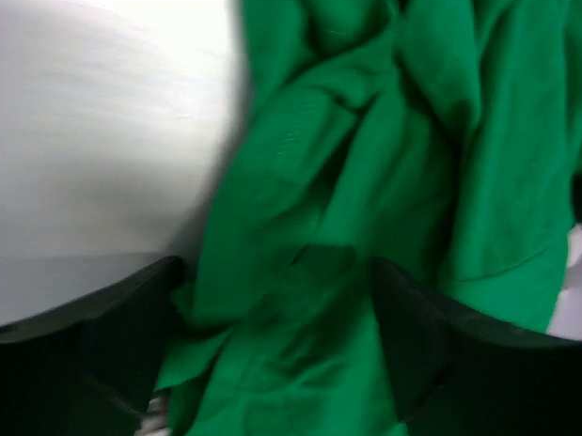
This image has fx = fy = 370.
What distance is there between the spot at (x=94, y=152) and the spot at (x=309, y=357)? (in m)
0.114 metres
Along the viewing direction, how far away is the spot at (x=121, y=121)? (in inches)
4.3 inches
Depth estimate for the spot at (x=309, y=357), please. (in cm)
15.7 centimetres
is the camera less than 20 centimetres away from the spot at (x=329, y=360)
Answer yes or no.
yes
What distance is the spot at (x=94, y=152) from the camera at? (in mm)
109 millimetres
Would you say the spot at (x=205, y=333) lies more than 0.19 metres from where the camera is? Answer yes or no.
no
